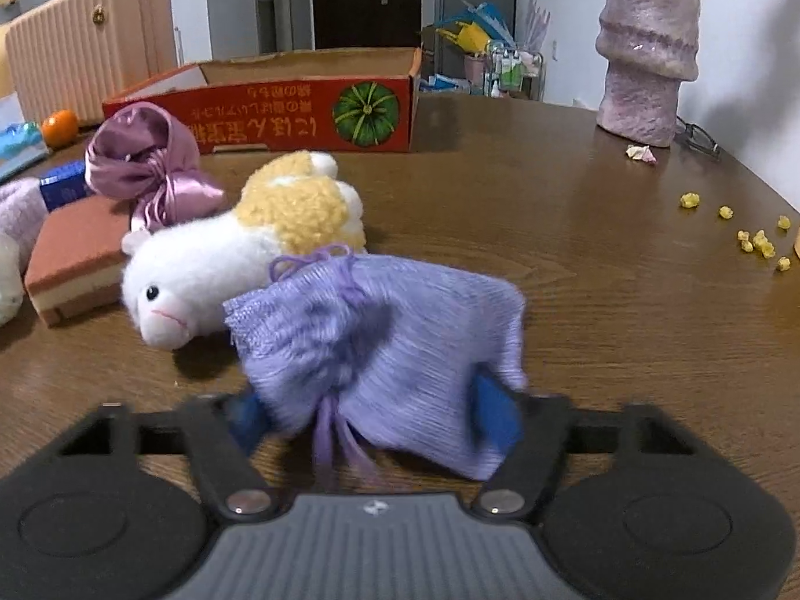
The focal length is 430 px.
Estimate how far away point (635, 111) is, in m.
0.432
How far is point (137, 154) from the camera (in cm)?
23.4
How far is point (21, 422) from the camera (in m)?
0.144
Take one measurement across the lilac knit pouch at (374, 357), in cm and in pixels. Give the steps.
Real size: about 7.5 cm
Edge pixels: (368, 475), (381, 254)
Apparent size = sqrt((381 - 368)^2 + (475 - 254)^2) = 221 px
